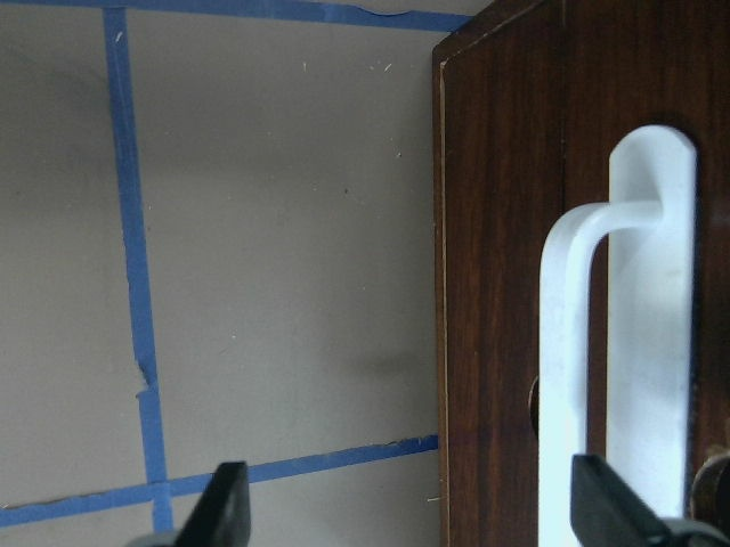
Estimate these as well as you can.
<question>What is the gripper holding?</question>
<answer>Nothing</answer>
<question>If you measured straight from the spot at pixel (657, 227) to the handle at (622, 343) with a ruler, what would you get in cm? Round it.</question>
<answer>4 centimetres</answer>
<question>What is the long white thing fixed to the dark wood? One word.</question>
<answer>Handle</answer>
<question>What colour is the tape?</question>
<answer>The tape is blue.</answer>
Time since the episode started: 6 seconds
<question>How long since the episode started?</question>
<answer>6 seconds</answer>
